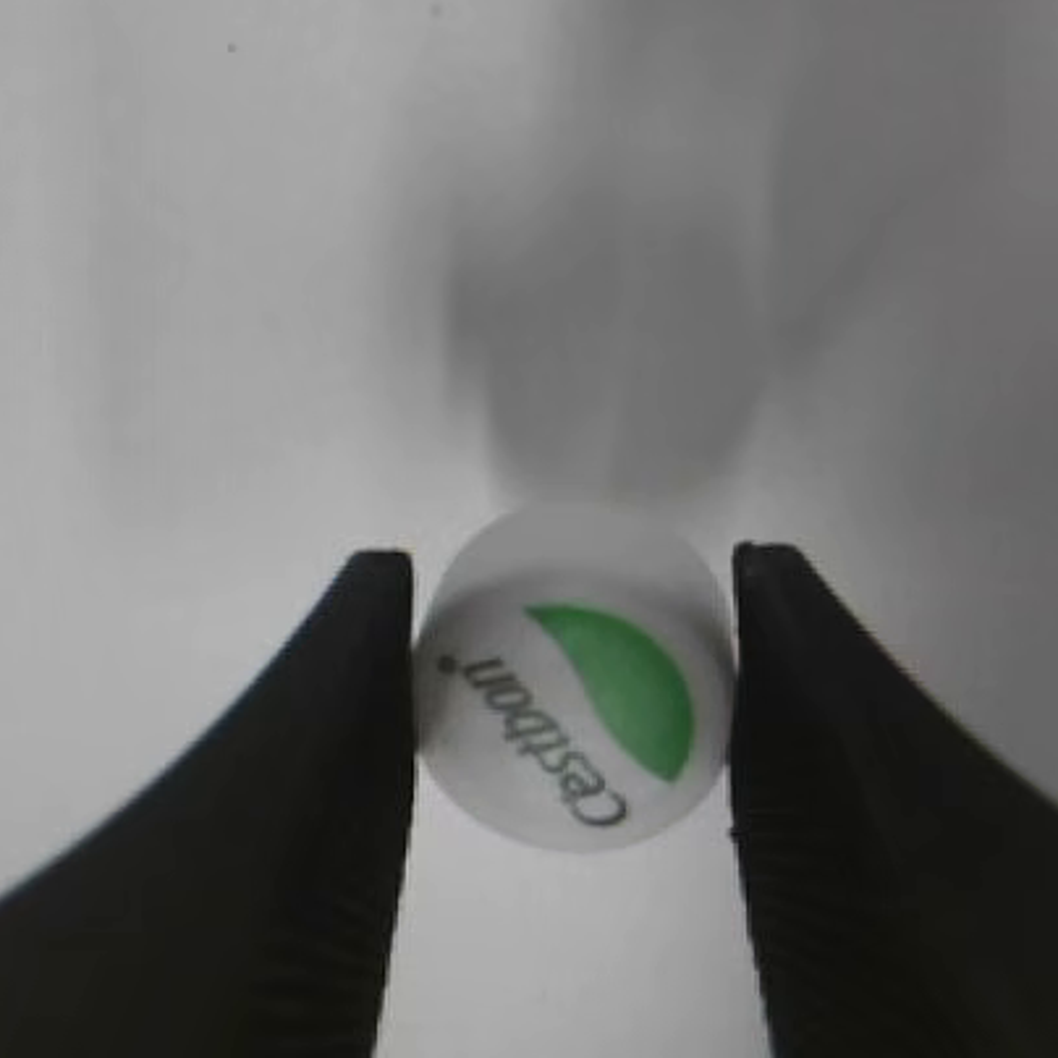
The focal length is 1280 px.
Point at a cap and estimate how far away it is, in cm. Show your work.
Pixel: (572, 705)
Opposite edges: (572, 509), (572, 852)
Apparent span = 852 - 509 = 343 px
Real span ≈ 3.0 cm
Distance = focal length × real span / apparent span = 1280 × 3.0 / 343 = 11.2 cm
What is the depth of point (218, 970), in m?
0.06
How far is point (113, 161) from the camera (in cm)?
14.1
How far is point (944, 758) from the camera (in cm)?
8.2
